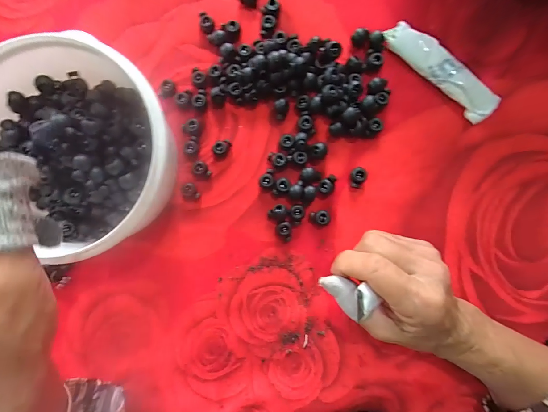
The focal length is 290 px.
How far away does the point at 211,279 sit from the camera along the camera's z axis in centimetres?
27.3

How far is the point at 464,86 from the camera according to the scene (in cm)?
26.6

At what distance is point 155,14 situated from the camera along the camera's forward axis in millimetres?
284

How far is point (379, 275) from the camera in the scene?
0.187 m

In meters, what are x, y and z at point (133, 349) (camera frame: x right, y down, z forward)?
(-0.136, 0.139, 0.271)

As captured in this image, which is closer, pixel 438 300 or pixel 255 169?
pixel 438 300

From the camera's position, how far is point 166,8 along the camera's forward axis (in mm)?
284

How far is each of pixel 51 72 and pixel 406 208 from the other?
1.091 ft

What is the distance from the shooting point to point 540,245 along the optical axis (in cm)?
27.2

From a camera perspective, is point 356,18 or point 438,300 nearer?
point 438,300

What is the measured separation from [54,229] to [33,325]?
0.056 metres

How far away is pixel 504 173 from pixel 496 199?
2.7 centimetres

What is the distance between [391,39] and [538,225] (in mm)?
219

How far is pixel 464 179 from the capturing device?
0.907 ft

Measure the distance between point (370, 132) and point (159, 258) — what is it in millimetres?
232

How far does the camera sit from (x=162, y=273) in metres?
0.272

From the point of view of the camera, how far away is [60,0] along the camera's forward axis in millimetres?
278

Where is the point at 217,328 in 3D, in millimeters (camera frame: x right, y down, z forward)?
(-54, 117, 270)

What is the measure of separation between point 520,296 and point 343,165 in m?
0.199

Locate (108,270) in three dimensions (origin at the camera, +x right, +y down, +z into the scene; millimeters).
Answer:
(-160, 63, 272)
